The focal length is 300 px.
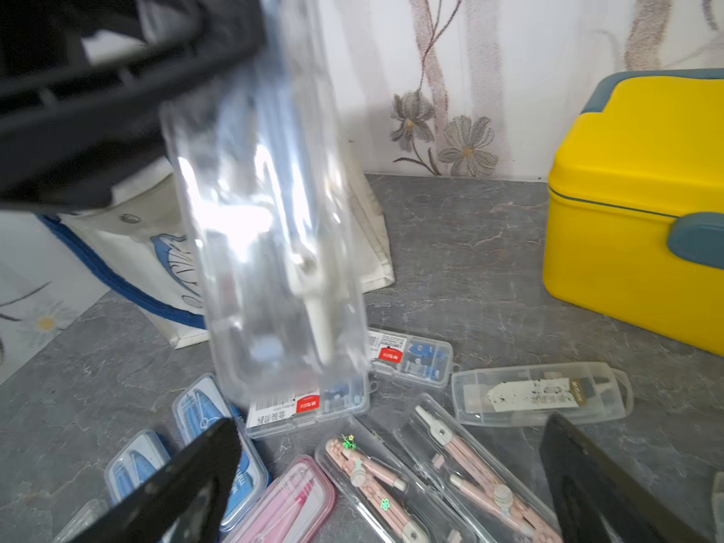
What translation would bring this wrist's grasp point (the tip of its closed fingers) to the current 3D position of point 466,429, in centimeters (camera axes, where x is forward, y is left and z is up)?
(16.7, -8.4, -8.0)

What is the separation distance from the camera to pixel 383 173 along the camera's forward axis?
58.8 cm

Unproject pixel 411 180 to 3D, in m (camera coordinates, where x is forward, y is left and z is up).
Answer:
(0.535, -0.090, 0.152)

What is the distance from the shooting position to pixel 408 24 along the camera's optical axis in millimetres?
413

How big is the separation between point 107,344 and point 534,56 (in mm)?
723

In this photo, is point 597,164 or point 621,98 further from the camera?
point 621,98

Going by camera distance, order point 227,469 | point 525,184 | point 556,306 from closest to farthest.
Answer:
point 227,469, point 556,306, point 525,184

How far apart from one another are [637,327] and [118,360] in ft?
2.124

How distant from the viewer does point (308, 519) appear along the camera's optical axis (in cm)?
24.9

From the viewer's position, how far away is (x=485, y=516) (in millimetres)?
219

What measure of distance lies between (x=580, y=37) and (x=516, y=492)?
0.434 metres

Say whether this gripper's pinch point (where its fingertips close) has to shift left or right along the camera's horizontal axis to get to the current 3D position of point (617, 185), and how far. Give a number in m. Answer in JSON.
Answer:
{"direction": "right", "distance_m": 0.164}

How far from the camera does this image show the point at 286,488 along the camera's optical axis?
0.269m

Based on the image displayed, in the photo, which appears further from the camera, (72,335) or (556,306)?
(72,335)

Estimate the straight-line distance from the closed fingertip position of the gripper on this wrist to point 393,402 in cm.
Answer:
21.4

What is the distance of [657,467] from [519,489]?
0.312 feet

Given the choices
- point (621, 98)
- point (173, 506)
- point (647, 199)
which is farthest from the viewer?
point (621, 98)

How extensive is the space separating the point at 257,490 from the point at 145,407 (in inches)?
8.53

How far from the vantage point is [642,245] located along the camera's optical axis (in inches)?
7.85

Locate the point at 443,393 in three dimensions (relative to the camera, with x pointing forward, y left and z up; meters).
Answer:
(0.285, -0.078, -0.106)

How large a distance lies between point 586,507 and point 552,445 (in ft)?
0.048

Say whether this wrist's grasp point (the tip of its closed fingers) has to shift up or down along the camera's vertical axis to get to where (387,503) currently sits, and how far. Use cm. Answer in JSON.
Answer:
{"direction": "down", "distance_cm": 11.9}

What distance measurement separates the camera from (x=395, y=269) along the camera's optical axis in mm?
410

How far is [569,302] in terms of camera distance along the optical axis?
0.295m

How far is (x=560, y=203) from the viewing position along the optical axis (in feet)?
0.755

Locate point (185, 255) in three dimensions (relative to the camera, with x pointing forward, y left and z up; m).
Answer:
(0.283, 0.155, 0.014)

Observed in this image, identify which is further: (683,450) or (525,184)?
(525,184)
